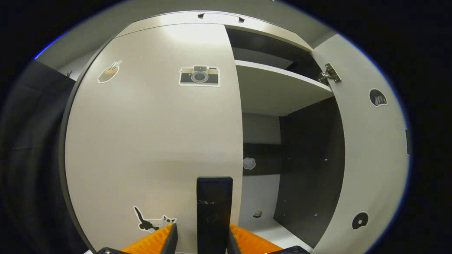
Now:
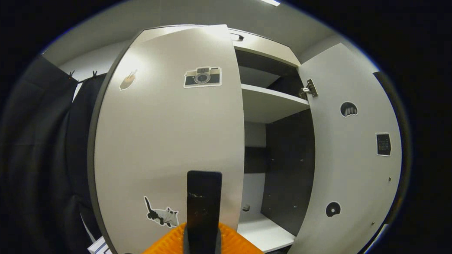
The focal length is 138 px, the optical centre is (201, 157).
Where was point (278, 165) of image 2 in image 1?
[296, 166]
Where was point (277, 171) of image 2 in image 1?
[294, 172]
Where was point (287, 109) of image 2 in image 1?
[307, 97]
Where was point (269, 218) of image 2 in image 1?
[284, 226]
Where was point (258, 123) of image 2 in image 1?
[271, 116]
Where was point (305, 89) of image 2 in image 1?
[324, 74]
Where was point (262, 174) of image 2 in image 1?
[276, 176]
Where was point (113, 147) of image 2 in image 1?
[81, 149]
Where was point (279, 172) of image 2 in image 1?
[297, 174]
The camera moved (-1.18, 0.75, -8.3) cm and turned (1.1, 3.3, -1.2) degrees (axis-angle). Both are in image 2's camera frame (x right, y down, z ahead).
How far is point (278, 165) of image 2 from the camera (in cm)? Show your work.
Match in image 1: (296, 166)
Lens distortion: too large to triangulate
Depth ≈ 45.9 cm
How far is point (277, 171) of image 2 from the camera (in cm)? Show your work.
Match in image 1: (294, 172)
Lens distortion: too large to triangulate
Depth ≈ 46.4 cm
